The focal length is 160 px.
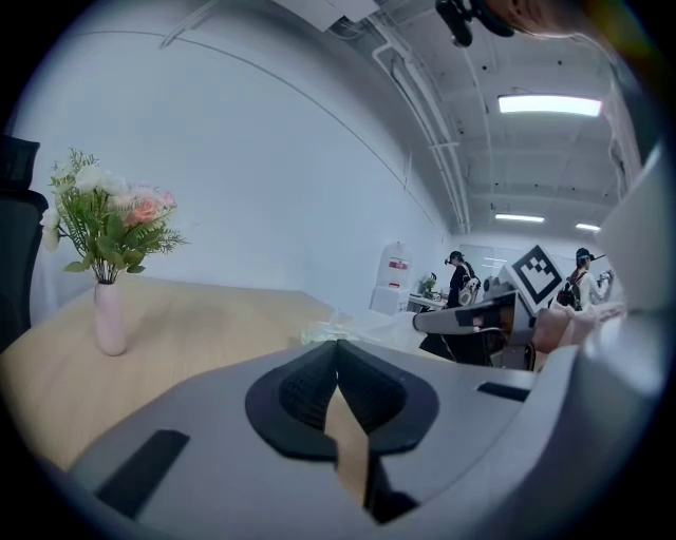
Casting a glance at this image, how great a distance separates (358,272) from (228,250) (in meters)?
1.02

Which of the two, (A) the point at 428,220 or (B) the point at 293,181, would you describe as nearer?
(B) the point at 293,181

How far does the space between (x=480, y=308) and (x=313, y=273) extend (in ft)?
3.27

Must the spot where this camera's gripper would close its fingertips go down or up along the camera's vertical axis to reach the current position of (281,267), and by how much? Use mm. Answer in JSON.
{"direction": "up", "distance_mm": 48}

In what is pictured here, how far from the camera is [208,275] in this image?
657 mm

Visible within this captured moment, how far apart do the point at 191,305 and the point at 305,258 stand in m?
0.70

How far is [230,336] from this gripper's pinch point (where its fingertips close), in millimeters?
367

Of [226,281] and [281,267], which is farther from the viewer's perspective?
[281,267]

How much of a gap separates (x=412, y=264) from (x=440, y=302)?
2.223 ft

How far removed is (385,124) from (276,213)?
1.74 meters

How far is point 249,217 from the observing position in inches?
29.97

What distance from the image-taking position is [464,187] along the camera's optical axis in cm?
214.0

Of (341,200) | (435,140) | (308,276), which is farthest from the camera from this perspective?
(435,140)

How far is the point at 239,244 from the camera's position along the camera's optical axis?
745mm

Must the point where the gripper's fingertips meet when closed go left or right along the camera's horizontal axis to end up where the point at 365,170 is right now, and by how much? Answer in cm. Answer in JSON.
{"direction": "right", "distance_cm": 26.7}

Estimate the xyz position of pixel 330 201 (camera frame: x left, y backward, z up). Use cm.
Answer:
(4.2, -110.0, 46.8)

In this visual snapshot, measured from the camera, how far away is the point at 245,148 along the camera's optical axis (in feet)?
2.19

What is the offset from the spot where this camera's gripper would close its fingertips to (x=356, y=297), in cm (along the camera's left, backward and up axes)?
(-18.1, -132.0, -23.6)

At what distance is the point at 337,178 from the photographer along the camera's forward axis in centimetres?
111.1

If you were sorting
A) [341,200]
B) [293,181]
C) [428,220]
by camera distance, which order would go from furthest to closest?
[428,220] → [341,200] → [293,181]

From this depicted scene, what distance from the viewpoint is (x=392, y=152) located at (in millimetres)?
1580

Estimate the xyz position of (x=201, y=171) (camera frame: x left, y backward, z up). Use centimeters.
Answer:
(64.3, -55.5, 45.6)

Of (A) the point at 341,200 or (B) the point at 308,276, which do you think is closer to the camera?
(B) the point at 308,276

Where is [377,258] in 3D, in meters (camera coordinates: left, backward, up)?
(-0.423, -1.577, 0.077)

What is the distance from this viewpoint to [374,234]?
149.0 cm

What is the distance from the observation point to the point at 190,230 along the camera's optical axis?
0.58 meters

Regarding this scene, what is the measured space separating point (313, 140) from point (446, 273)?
15.348 ft
